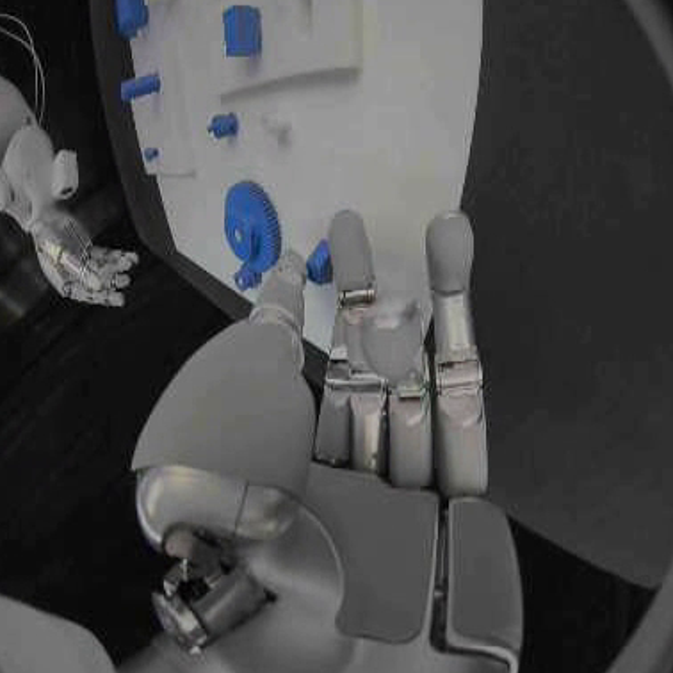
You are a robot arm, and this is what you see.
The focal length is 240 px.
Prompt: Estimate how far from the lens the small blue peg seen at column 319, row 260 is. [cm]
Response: That's 13.4 cm.

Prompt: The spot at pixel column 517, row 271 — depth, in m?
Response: The spot at pixel column 517, row 271 sits about 0.102 m away.

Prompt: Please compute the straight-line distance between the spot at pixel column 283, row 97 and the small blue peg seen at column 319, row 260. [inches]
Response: About 3.3 in apart.

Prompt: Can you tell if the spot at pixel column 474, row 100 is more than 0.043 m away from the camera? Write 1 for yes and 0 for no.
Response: 1

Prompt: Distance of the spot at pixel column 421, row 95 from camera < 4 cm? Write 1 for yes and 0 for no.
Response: 0

